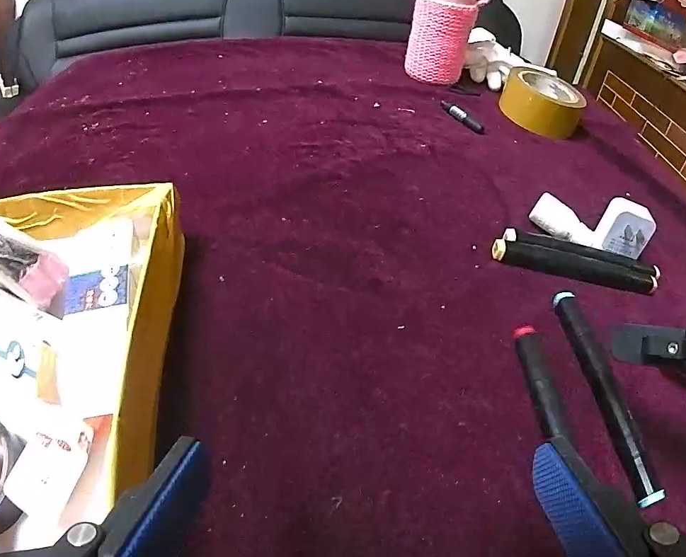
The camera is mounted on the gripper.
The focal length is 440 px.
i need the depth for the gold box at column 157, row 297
About 207 mm
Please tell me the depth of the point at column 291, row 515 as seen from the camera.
About 163 mm
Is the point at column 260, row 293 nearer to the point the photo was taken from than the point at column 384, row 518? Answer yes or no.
No
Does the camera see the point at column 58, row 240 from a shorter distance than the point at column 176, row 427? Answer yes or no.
No
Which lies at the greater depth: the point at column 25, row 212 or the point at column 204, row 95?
The point at column 204, row 95
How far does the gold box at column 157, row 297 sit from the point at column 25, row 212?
About 132 mm
